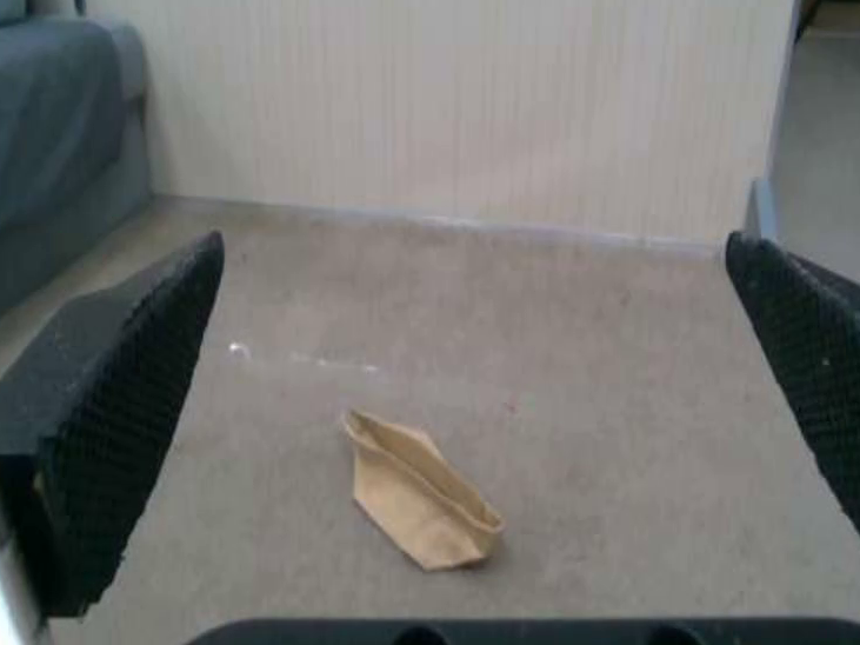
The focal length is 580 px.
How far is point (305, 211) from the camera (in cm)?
120.4
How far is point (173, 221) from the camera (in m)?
1.171
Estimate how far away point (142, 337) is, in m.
0.091
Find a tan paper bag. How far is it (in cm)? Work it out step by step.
Position in the image: (420, 493)
Edges: (345, 417), (475, 563)
Size in pixels = √((475 − 345)² + (563 − 417)²) = 195 px
Real size ≈ 21.0 cm
Depth = focal length × real size ÷ size in pixels = 580 × 21.0 ÷ 195 = 62.5 cm
